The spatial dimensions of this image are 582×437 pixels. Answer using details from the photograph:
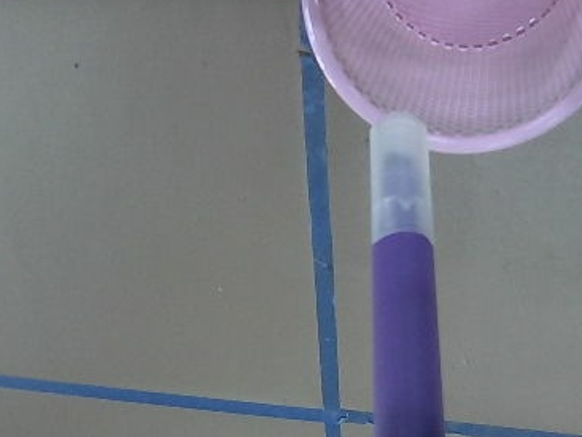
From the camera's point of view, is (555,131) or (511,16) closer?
(511,16)

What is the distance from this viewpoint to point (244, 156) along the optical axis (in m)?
0.335

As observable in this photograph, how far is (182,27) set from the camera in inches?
12.23

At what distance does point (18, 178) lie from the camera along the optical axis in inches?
14.69

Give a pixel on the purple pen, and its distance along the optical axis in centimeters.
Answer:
[401, 318], 16.4 centimeters

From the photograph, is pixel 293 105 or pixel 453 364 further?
pixel 453 364

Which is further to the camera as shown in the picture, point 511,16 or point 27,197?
point 27,197

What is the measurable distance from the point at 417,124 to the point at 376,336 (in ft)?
0.207

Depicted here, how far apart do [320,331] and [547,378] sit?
4.60 inches

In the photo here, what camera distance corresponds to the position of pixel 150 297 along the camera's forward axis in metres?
0.394

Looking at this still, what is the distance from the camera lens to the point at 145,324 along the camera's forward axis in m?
0.405

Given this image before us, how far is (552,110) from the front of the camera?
22.4cm

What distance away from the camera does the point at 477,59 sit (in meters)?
0.262

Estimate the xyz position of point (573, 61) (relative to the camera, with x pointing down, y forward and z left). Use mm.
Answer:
(-49, 224, -88)

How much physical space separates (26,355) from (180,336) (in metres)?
0.101

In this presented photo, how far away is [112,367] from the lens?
42.9 cm

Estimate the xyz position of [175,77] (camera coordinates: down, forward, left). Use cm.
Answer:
(-6.1, 32.3, 4.9)

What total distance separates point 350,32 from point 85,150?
16.1 cm
